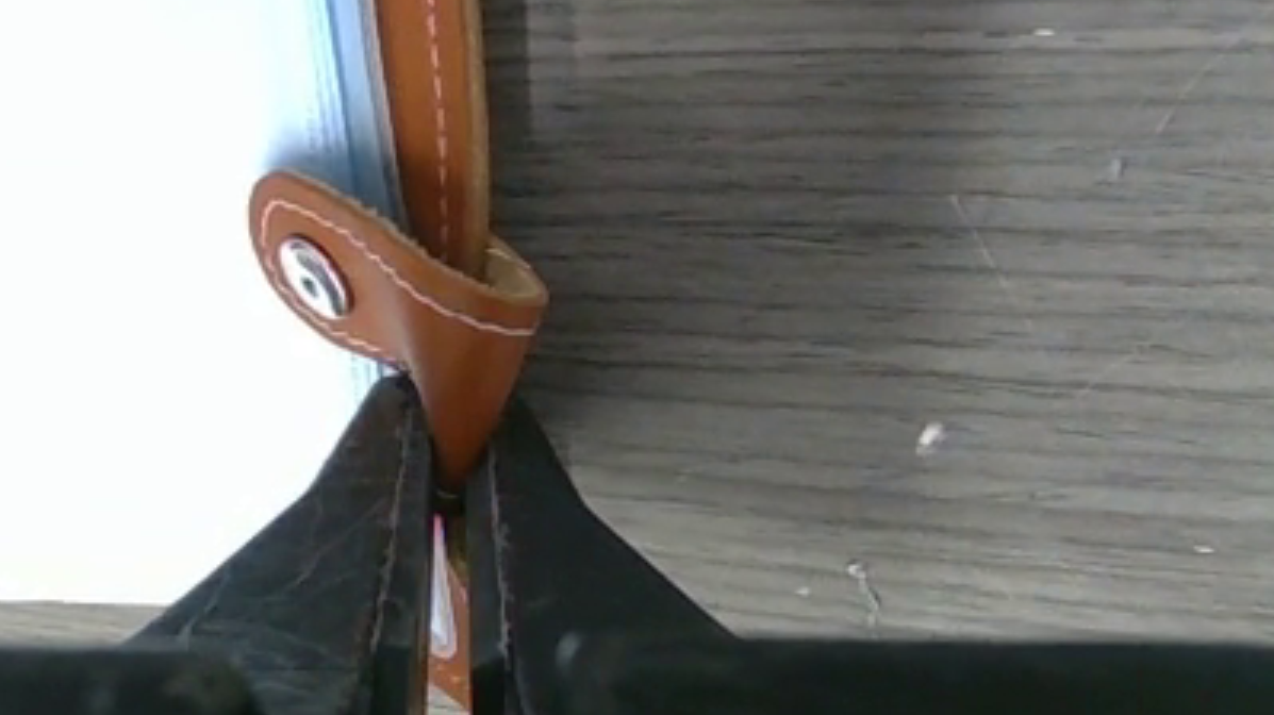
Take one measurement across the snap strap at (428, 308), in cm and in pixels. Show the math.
Real size ≈ 2.8 cm
Edge pixels: (313, 182), (509, 397)
Size in the image = √((509 − 313)² + (397 − 182)²) = 291 px
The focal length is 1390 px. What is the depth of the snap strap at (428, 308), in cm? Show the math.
Distance from the camera = focal length × real size / size in the image = 1390 × 2.8 / 291 = 13.4 cm
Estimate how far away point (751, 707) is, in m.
0.034
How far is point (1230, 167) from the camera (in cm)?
11.4
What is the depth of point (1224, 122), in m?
0.113
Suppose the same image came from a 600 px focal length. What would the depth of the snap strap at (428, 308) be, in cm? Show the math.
Distance from the camera = focal length × real size / size in the image = 600 × 2.8 / 291 = 5.8 cm
